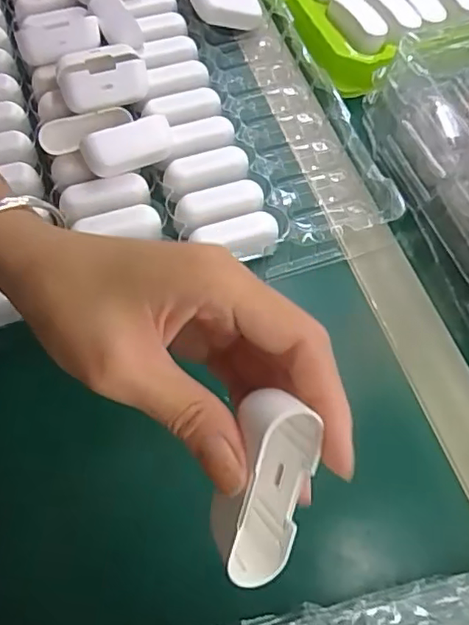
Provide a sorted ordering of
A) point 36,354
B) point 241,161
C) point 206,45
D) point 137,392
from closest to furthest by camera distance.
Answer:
point 137,392, point 36,354, point 241,161, point 206,45

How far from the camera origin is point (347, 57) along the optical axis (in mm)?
463

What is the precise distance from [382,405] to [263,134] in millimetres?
218

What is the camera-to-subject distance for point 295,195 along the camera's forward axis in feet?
1.37

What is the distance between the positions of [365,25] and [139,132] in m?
0.22

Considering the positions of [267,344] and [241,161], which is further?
[241,161]

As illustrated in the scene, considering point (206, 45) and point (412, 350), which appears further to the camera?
point (206, 45)

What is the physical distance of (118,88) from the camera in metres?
0.40

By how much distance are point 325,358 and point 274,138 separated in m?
0.29

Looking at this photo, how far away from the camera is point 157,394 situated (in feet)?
0.64

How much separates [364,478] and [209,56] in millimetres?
336

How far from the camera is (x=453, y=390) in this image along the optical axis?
1.227ft

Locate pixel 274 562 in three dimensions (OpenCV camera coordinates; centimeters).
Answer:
(1.3, 8.9, 21.1)

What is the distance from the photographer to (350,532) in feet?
1.17

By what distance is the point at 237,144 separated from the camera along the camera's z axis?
16.18 inches

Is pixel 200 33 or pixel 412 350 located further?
pixel 200 33

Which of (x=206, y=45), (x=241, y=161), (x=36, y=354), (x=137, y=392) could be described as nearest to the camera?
(x=137, y=392)

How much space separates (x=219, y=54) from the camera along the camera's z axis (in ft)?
1.50

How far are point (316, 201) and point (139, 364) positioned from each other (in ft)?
0.86

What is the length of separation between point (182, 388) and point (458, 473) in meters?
0.22

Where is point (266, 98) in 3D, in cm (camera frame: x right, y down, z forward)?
(2.6, -17.7, 45.9)

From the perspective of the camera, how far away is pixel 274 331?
0.640ft

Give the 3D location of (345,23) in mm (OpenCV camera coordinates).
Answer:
(93, -243, 470)
